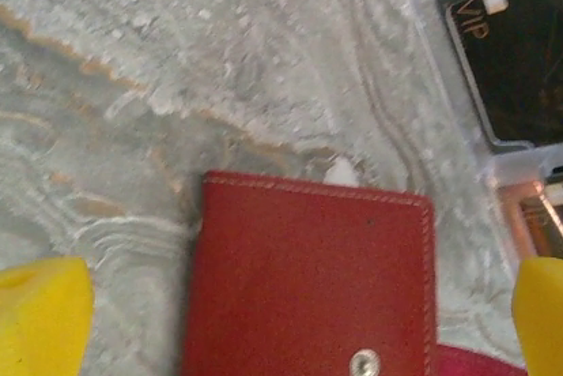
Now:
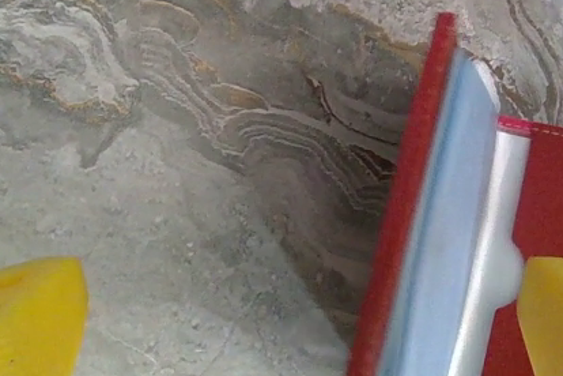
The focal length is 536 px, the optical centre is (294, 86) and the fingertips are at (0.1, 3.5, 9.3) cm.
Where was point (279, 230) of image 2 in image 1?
[135, 343]
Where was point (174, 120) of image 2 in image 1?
[24, 235]
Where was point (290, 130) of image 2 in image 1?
[149, 237]
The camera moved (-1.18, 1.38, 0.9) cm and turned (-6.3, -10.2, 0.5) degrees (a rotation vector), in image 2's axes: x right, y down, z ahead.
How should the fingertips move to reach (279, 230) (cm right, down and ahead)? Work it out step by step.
Same point in image 1: (135, 343)
Lens distortion: small
Without the rotation = (135, 343) rotated by (6.3, 10.2, -0.5) degrees = (241, 267)
Parallax in x = 241 - 279 = -38 px
Pixels from centre = 241 - 294 = -53 px
Depth = (focal length * move right - pixels from centre * move ahead) / parallax = (536 * (-1.18) - (-53) * 0.9) / (-38) = (-632.48 - (-47.7)) / (-38) = -584.78 / (-38) = 15.4 cm
Right of the camera = (x - centre x) * depth / focal length = (279 - 294) * 15.4 / 536 = -0.4 cm
Down from the camera = (y - centre y) * depth / focal length = (230 - 86) * 15.4 / 536 = 4.1 cm
Offset = (right, down, depth) - fingertips = (-0.4, 4.1, 15.4) - (0.1, 3.5, 9.3) = (-0.5, 0.6, 6.1) cm
If I closed now, would that point be between the fingertips? no
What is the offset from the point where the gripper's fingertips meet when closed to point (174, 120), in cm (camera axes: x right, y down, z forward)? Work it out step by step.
Same point in image 1: (24, 235)
Lens distortion: small
Without the rotation = (24, 235) rotated by (6.3, 10.2, -0.5) degrees = (140, 167)
Parallax in y = 167 - 120 = 47 px
Pixels from centre = 167 - 86 = 81 px
Depth = (focal length * move down - pixels from centre * move ahead) / parallax = (536 * 1.38 - 81 * 0.9) / 47 = (739.68 - 72.9) / 47 = 666.78 / 47 = 14.2 cm
Right of the camera = (x - centre x) * depth / focal length = (174 - 294) * 14.2 / 536 = -3.2 cm
Down from the camera = (y - centre y) * depth / focal length = (120 - 86) * 14.2 / 536 = 0.9 cm
Offset = (right, down, depth) - fingertips = (-3.2, 0.9, 14.2) - (0.1, 3.5, 9.3) = (-3.3, -2.6, 4.9) cm
If I closed now, would that point be between the fingertips? no
